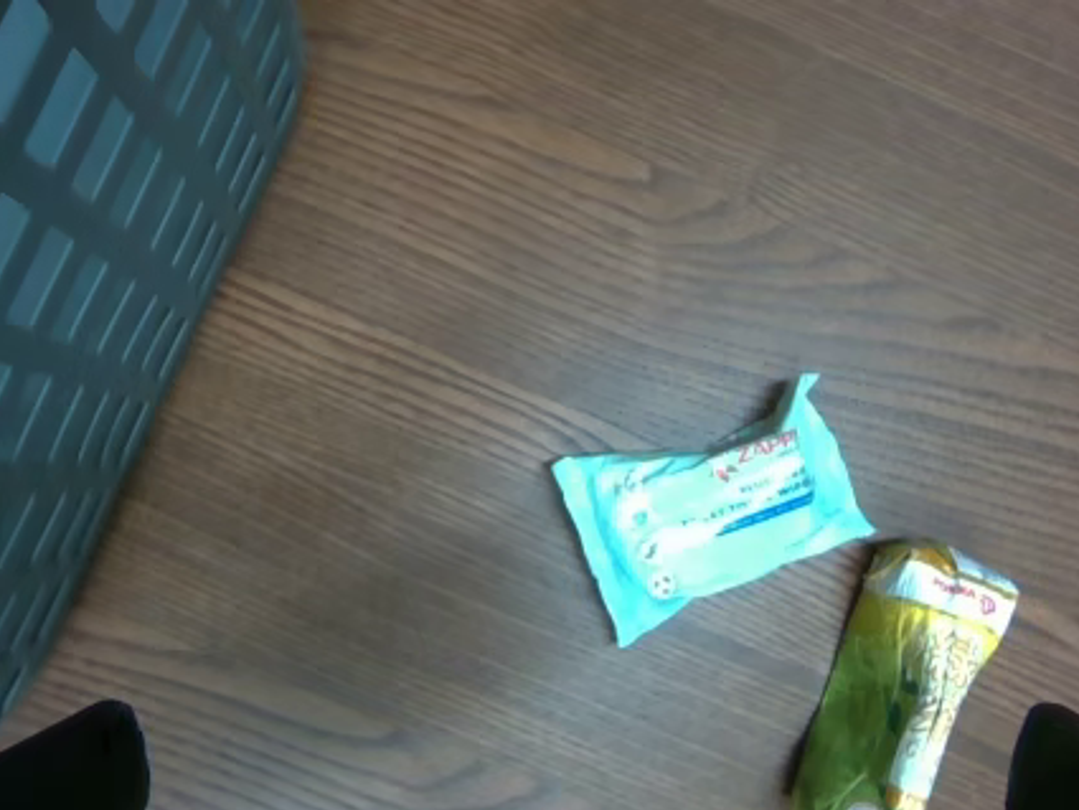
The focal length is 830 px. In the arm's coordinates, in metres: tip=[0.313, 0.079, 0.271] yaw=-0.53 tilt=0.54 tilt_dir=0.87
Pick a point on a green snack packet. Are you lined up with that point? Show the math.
Green snack packet: pixel (935, 605)
Going straight down, the gripper lands at: (497, 582)
Error right in the picture ≈ 0.180 m
Error up in the picture ≈ -0.006 m
Picture right, in the arm's axes = (cos(yaw), sin(yaw)) = (cos(-0.53), sin(-0.53)) = (0.863, -0.506)
Picture up, in the arm's axes = (-sin(yaw), cos(yaw)) = (0.506, 0.863)
Move = error right · picture right + error up · picture up = 0.180 · (0.863, -0.506) + (-0.006) · (0.506, 0.863) = (0.152, -0.096) m
Goal = tip + move = (0.313, 0.079) + (0.152, -0.096) = (0.465, -0.017) m
Distance to move = √(0.152² + (-0.096)²) = 0.180 m
Lined up (within 0.02 m)? 0.180 ≥ 0.02, so no
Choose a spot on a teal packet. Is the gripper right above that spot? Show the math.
Teal packet: pixel (694, 521)
Going straight down, the gripper lands at: (497, 582)
Error right in the picture ≈ 0.082 m
Error up in the picture ≈ 0.028 m
Picture right, in the arm's axes = (cos(yaw), sin(yaw)) = (cos(-0.53), sin(-0.53)) = (0.863, -0.506)
Picture up, in the arm's axes = (-sin(yaw), cos(yaw)) = (0.506, 0.863)
Move = error right · picture right + error up · picture up = 0.082 · (0.863, -0.506) + 0.028 · (0.506, 0.863) = (0.085, -0.017) m
Goal = tip + move = (0.313, 0.079) + (0.085, -0.017) = (0.398, 0.062) m
Distance to move = √(0.085² + (-0.017)²) = 0.087 m
Lined up (within 0.02 m)? 0.087 ≥ 0.02, so no
